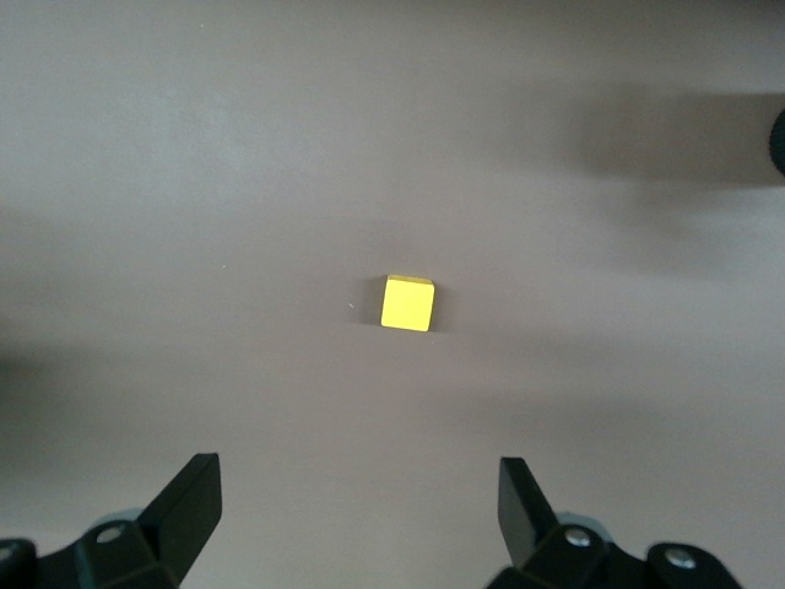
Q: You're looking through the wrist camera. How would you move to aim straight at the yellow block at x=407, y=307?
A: 27 millimeters right and 9 millimeters up
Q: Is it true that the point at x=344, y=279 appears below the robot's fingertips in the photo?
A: no
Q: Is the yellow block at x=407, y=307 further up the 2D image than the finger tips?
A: yes
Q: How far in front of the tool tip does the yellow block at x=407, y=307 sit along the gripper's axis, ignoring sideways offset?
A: 338 millimeters
